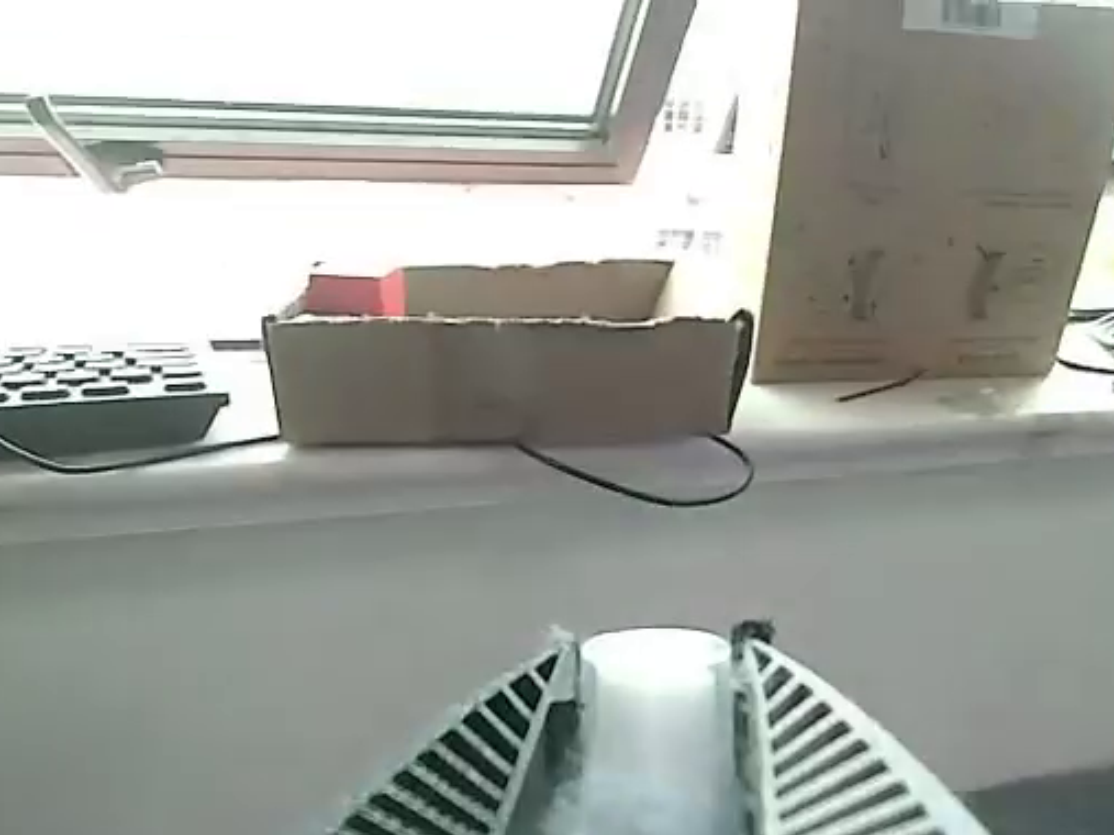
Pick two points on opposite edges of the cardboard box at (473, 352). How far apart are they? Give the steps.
True span ≈ 18.3 cm
Endpoints: (269, 354), (748, 350)
Apparent span = √((748 − 269)² + (354 − 350)²) = 479 px
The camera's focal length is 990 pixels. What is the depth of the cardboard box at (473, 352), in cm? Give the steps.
Distance from the camera = focal length × true span ÷ apparent span = 990 × 18.3 ÷ 479 = 37.8 cm
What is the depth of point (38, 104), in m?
0.690
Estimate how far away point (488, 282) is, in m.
0.484
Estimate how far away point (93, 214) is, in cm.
78.9
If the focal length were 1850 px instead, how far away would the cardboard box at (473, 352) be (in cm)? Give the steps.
Distance from the camera = focal length × true span ÷ apparent span = 1850 × 18.3 ÷ 479 = 70.7 cm
